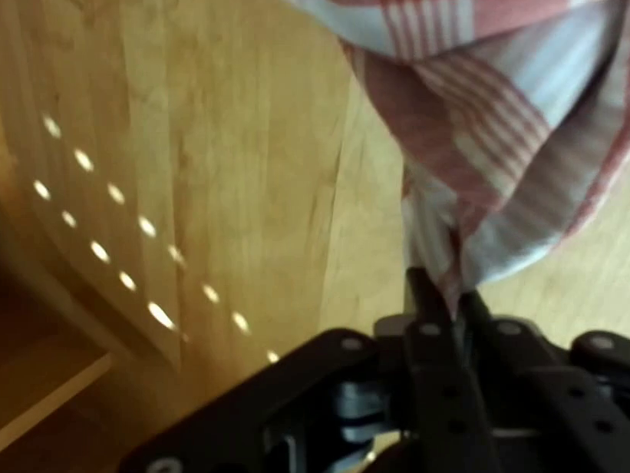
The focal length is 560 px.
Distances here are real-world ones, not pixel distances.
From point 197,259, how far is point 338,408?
268 mm

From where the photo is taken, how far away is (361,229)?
0.29 meters

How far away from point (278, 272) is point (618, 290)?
7.14 inches

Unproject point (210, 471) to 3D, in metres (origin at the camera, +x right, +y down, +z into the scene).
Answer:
(-0.016, 0.036, 0.085)

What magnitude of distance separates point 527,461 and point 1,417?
404 millimetres

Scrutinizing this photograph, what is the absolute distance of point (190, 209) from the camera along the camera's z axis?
0.35 meters

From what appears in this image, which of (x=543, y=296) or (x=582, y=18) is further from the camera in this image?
(x=543, y=296)

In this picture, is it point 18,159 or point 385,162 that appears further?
point 18,159

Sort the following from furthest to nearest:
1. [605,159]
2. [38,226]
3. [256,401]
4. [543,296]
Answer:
[38,226] > [543,296] > [605,159] > [256,401]

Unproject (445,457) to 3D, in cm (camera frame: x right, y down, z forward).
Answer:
(1.8, 3.1, 7.8)

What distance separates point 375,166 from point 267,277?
0.364ft

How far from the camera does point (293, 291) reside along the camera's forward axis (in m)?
0.34

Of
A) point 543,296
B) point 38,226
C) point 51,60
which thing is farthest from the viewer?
point 38,226

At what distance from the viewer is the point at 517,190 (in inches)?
5.50

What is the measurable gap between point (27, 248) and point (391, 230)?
316 millimetres

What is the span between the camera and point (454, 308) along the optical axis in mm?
146

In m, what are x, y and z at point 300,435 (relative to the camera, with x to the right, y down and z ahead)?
(-0.003, 0.037, 0.104)

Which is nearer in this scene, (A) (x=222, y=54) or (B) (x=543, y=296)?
(B) (x=543, y=296)

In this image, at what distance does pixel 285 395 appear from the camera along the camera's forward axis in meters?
0.10

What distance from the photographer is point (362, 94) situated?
25.9 centimetres

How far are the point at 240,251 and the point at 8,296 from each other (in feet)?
0.87

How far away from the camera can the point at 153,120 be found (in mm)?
337

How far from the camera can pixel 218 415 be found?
9.7 centimetres
